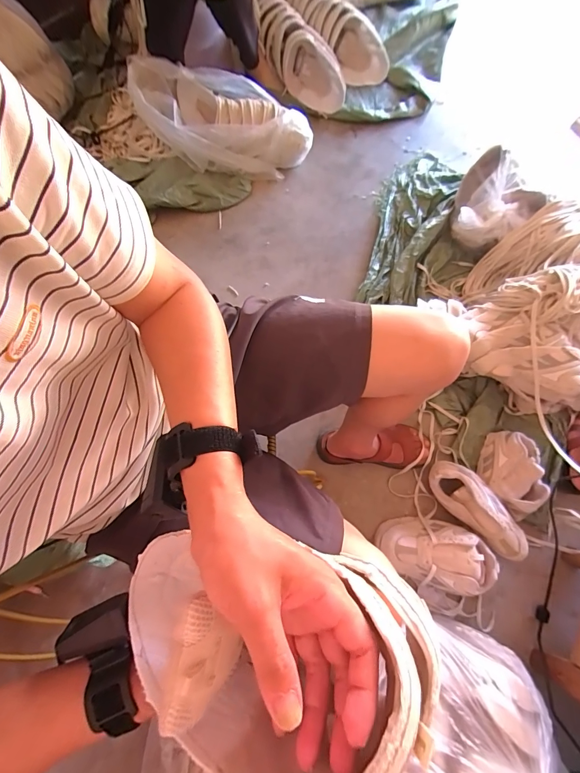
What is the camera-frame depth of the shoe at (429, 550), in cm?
74.8
